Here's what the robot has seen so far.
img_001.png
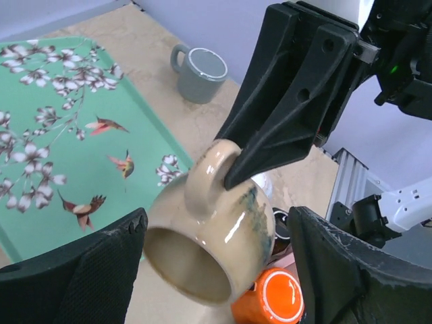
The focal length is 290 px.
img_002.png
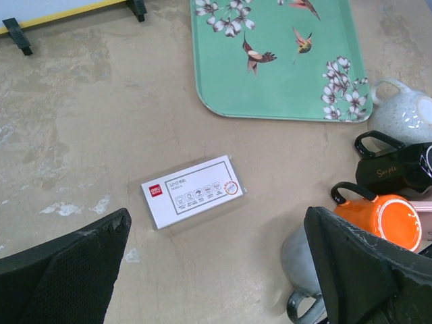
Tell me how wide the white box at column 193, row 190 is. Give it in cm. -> 5.4 centimetres
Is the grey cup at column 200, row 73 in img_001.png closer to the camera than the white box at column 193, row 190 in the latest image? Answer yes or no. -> No
